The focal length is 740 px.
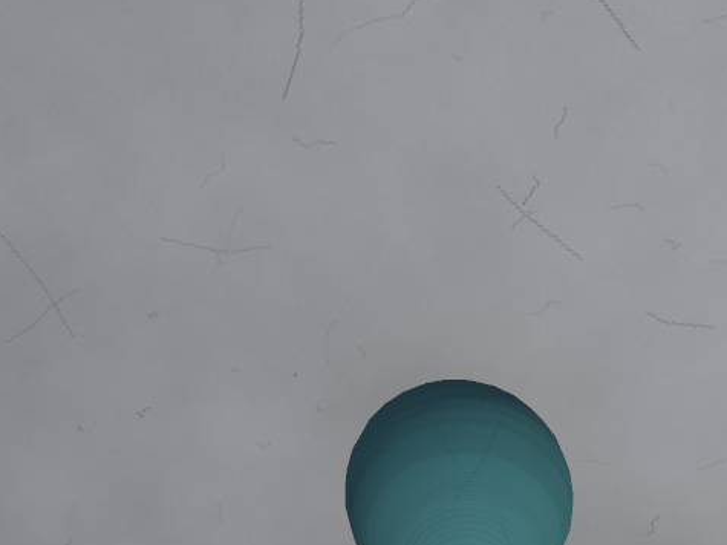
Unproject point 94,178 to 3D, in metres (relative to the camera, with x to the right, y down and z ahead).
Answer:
(-0.070, -0.025, 0.193)

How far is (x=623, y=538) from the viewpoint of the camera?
0.735ft

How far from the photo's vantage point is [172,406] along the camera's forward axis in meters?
0.215

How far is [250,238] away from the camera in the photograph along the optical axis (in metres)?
0.197

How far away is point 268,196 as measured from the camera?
193 millimetres

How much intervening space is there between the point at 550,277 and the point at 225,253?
87mm

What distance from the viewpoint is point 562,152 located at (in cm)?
18.7

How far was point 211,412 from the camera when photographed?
215 millimetres

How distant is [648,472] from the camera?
0.216 meters

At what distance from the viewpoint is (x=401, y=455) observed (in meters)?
0.168

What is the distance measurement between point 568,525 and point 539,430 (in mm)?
23

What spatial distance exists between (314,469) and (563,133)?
0.118m

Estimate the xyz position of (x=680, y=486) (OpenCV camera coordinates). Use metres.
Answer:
(0.093, 0.063, 0.217)
